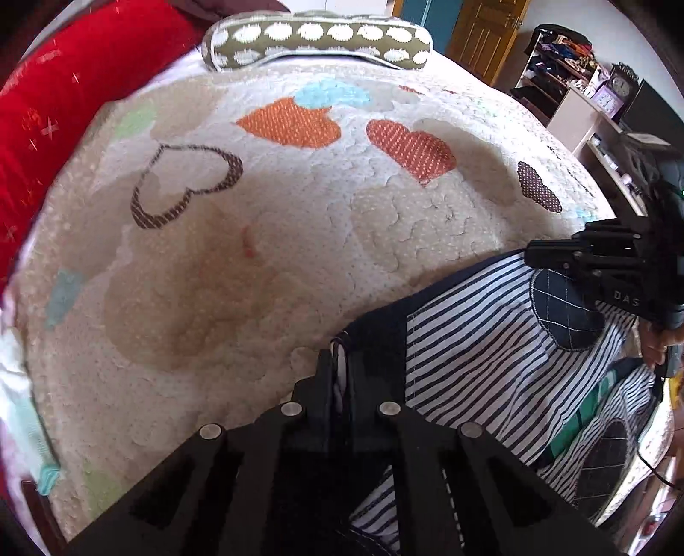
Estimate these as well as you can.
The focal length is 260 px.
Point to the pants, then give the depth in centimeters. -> (x=478, y=355), 13.5 centimetres
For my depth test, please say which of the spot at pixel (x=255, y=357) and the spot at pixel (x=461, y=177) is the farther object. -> The spot at pixel (x=461, y=177).
